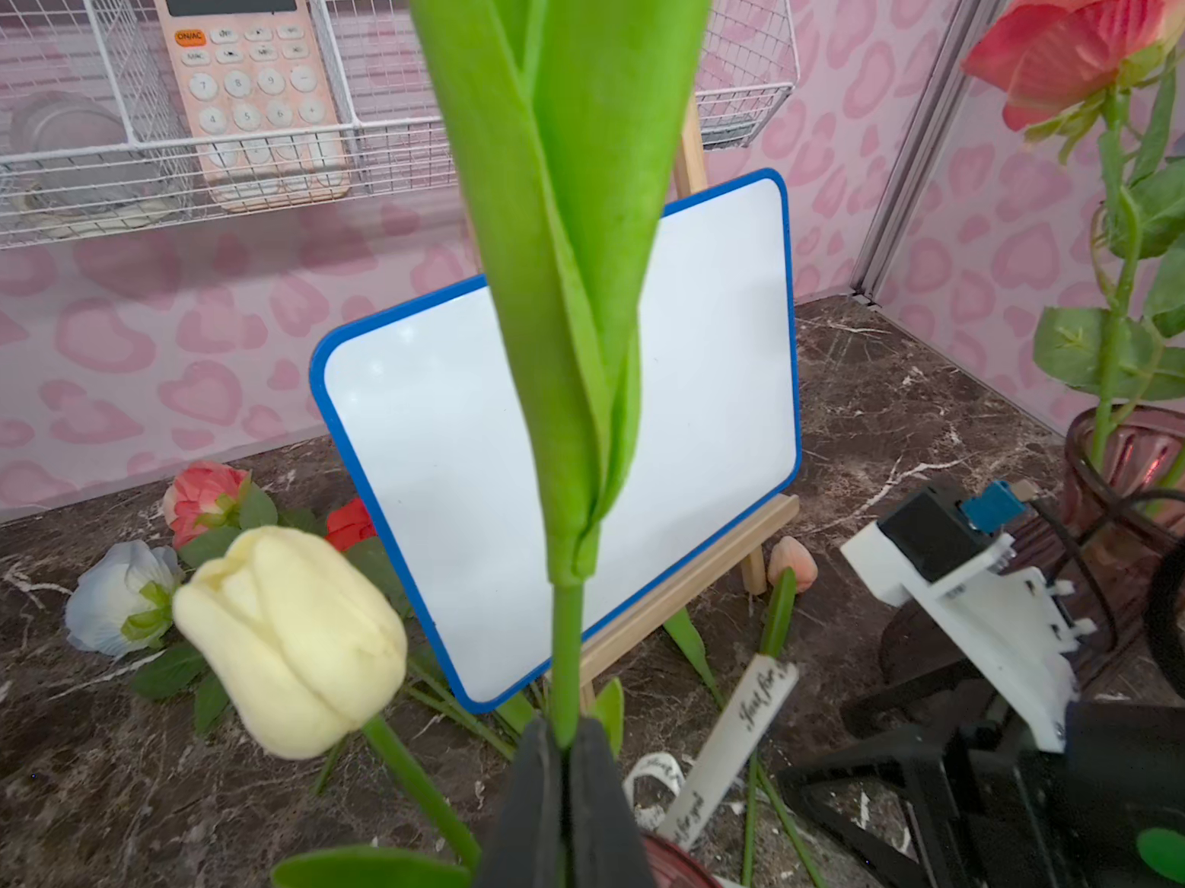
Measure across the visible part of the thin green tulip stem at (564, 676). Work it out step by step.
Actual size ≈ 2.7 cm
Opposite edges: (562, 750), (568, 586)
Size in the image = √((568 − 562)² + (750 − 586)²) = 164 px
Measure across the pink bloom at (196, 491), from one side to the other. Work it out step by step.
Actual size ≈ 5.0 cm
Opposite edges: (181, 472), (217, 517)
Size in the image = √((217 − 181)² + (517 − 472)²) = 58 px
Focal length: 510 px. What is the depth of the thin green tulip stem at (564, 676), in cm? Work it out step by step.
Depth = focal length × actual size / size in the image = 510 × 2.7 / 164 = 8.4 cm
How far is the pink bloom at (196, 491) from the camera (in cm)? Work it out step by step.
Depth = focal length × actual size / size in the image = 510 × 5.0 / 58 = 44.0 cm
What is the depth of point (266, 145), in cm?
32.3
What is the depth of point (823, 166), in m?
0.655
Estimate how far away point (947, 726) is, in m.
0.202
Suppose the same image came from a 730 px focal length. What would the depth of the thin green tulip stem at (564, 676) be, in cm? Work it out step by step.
Depth = focal length × actual size / size in the image = 730 × 2.7 / 164 = 12.0 cm
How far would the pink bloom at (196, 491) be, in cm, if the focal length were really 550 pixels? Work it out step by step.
Depth = focal length × actual size / size in the image = 550 × 5.0 / 58 = 47.4 cm
